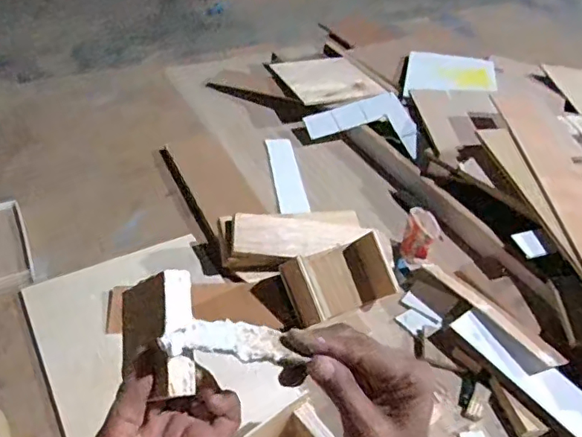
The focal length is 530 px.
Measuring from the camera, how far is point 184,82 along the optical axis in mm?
1180

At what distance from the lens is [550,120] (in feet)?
3.412

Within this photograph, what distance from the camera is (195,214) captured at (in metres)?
0.843

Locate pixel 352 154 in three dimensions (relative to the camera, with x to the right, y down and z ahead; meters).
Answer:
(0.114, -0.121, 1.003)

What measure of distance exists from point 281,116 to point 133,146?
12.21 inches

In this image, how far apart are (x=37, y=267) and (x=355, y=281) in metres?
0.452

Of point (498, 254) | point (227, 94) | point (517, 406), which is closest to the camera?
point (517, 406)

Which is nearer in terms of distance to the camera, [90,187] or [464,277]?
[464,277]

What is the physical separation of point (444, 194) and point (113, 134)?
24.06 inches

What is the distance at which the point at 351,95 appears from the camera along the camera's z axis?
1.083m

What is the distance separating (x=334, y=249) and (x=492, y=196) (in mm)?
278

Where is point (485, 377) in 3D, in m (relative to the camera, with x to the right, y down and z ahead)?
(0.230, 0.190, 0.642)

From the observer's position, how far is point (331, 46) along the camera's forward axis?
1308 mm

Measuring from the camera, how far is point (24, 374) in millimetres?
600

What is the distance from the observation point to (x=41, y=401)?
577mm

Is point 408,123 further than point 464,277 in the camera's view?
Yes

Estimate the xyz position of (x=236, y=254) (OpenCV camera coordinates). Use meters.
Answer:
(-0.074, 0.048, 0.701)

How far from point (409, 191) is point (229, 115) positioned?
42.0 centimetres

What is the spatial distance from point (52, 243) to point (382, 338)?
1.640 feet

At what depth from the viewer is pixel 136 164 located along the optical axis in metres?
0.937

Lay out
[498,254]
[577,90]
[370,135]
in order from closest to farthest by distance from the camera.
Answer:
1. [498,254]
2. [370,135]
3. [577,90]

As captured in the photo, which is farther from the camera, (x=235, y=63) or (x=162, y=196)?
(x=235, y=63)

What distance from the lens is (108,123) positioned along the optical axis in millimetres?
1008
